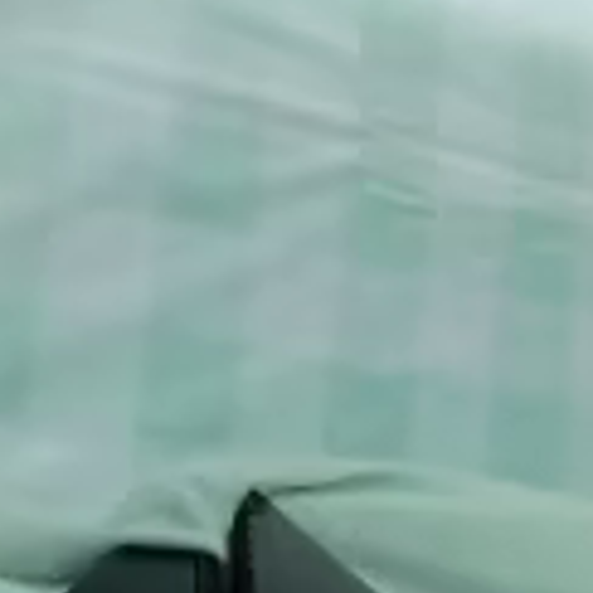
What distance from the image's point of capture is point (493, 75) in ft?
1.600

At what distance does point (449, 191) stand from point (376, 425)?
0.100 m

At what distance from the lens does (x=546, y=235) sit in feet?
1.624

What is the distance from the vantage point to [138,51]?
1.361 ft

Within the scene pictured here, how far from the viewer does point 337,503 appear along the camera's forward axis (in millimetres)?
434

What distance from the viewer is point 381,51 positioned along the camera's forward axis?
463 mm

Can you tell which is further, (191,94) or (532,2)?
(532,2)

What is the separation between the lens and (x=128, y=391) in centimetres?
39.9

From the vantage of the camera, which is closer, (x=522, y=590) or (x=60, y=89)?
(x=60, y=89)

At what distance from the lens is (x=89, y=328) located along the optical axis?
39.6 centimetres

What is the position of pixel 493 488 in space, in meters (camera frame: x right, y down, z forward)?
(0.079, 0.077, 0.469)

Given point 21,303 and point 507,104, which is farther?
point 507,104

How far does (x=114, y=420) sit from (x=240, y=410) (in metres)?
0.048

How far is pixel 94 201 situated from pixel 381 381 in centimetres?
13.0

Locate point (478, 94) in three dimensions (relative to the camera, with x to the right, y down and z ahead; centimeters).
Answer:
(7.4, -8.2, 48.3)

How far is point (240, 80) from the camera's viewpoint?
434 millimetres

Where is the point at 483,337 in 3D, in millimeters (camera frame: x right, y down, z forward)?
(75, 17, 474)

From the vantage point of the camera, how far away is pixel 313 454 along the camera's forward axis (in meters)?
0.431

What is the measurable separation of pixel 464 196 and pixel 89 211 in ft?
0.518

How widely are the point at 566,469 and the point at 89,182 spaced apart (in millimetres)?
231

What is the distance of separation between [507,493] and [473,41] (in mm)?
184
